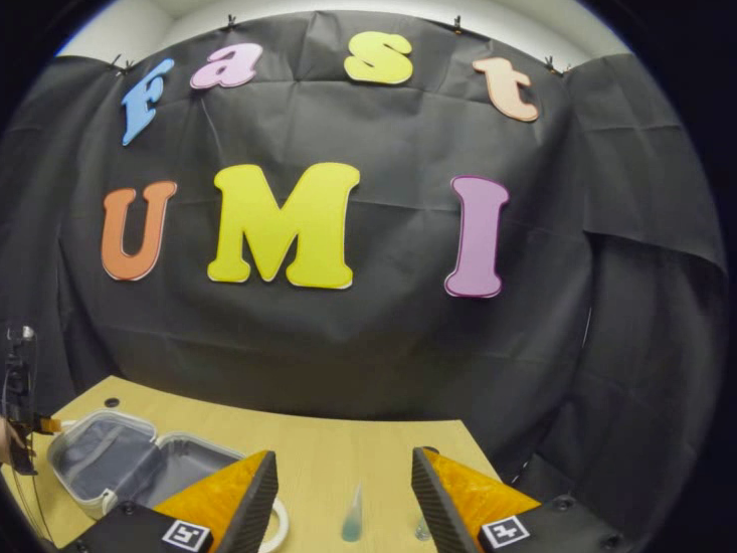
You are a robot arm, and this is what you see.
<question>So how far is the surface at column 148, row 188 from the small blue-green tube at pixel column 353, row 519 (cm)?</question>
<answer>101.3</answer>
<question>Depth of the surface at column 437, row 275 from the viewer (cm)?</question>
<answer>77.4</answer>
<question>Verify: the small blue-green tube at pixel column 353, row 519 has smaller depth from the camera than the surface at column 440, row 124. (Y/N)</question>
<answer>Y.</answer>
